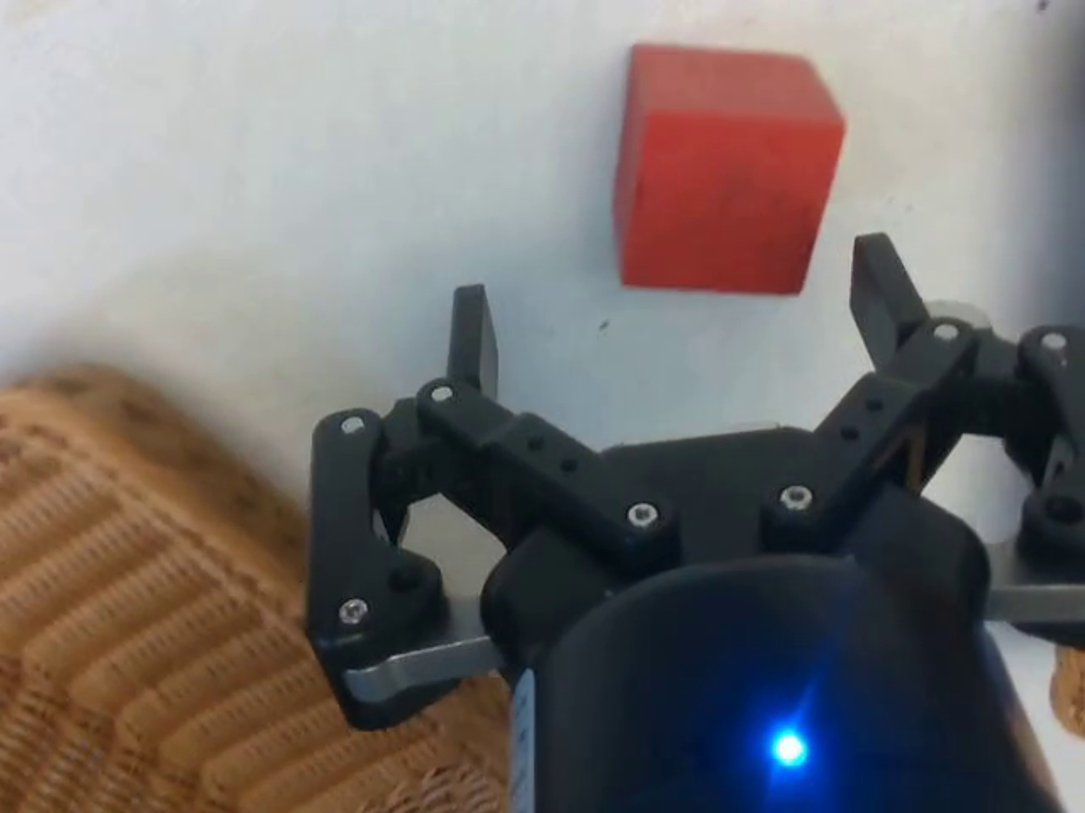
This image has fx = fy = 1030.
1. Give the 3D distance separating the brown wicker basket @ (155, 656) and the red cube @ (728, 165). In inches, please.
12.0 in
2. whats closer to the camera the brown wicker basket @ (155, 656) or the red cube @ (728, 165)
the red cube
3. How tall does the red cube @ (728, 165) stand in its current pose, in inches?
2.0 in
